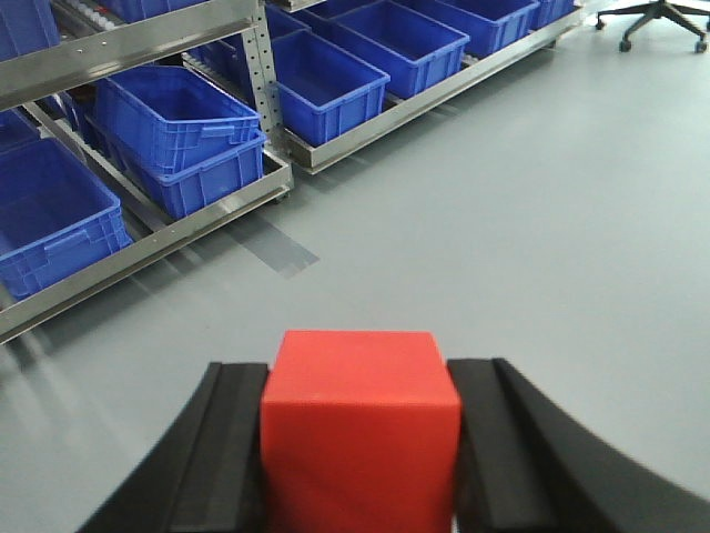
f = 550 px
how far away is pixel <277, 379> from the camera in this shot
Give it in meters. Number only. 0.10
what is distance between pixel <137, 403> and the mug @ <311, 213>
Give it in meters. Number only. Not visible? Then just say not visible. not visible
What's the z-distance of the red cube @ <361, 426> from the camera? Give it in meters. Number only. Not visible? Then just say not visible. 0.09
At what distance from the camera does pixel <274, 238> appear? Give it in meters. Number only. 1.83
